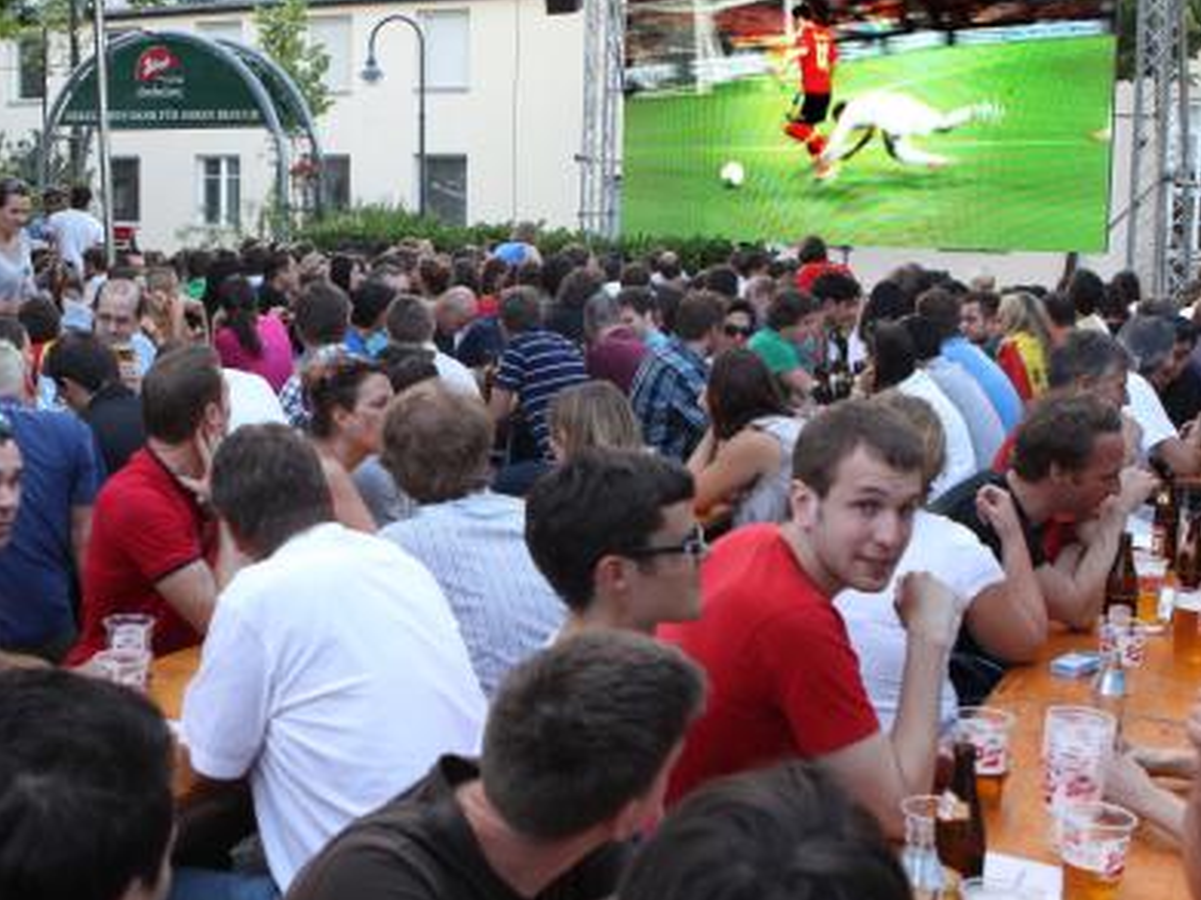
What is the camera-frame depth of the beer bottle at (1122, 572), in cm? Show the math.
Opposite edges: (1125, 533), (1121, 605)
Actual size parallel to the image plane ≈ 23.2 cm
Size in pixels = √((1125 − 1121)² + (605 − 533)²) = 72 px
Focal length ≈ 1710 px
Depth = focal length × actual size ÷ size in pixels = 1710 × 23.2 ÷ 72 = 551.0 cm
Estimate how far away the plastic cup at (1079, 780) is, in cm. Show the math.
Opposite edges: (1058, 705), (1055, 839)
Actual size parallel to the image plane ≈ 27.8 cm
Size in pixels = √((1058 − 1055)² + (839 − 705)²) = 134 px
Depth = focal length × actual size ÷ size in pixels = 1710 × 27.8 ÷ 134 = 354.8 cm
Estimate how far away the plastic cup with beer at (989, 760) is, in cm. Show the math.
Opposite edges: (991, 707), (986, 799)
Actual size parallel to the image plane ≈ 20.2 cm
Size in pixels = √((991 − 986)² + (799 − 707)²) = 92 px
Depth = focal length × actual size ÷ size in pixels = 1710 × 20.2 ÷ 92 = 375.5 cm
